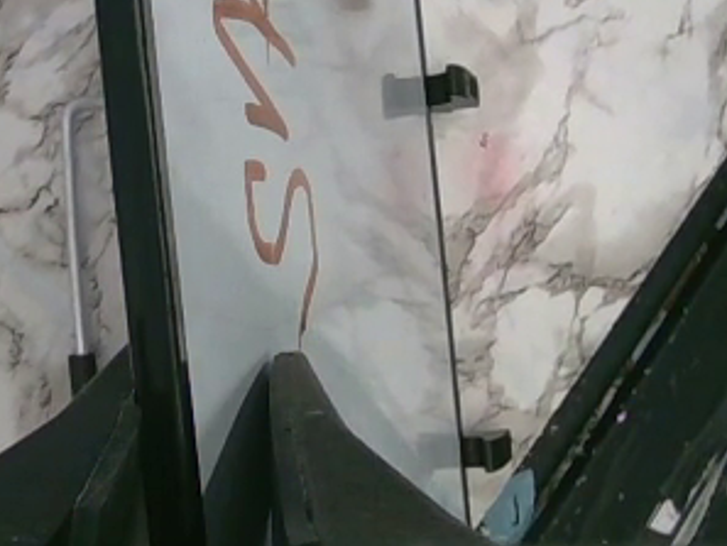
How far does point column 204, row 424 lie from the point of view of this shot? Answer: 11.0 cm
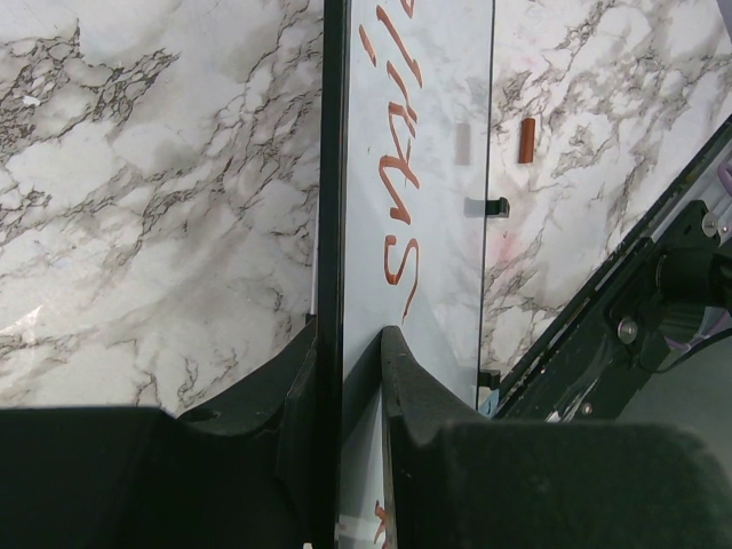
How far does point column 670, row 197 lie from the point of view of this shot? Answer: 51.0 cm
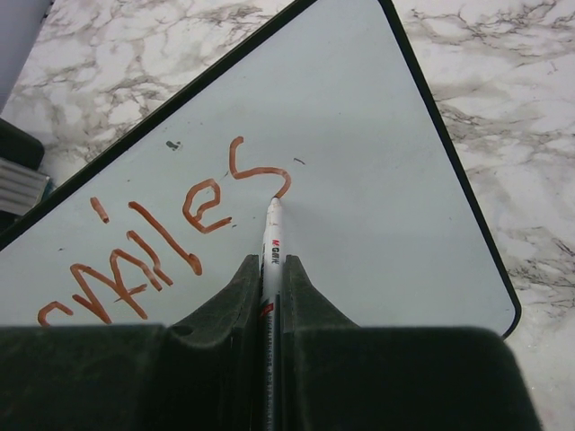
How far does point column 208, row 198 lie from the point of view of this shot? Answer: 17.3 cm
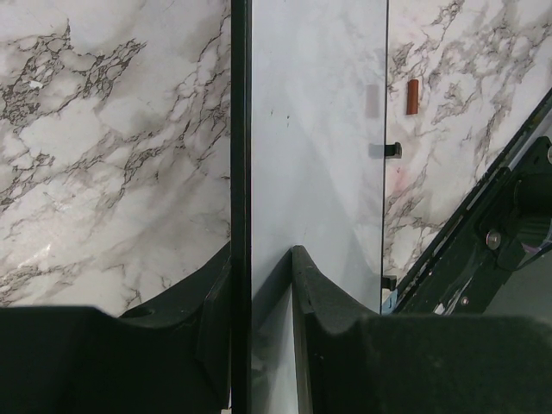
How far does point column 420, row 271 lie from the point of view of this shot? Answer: 43.7 cm
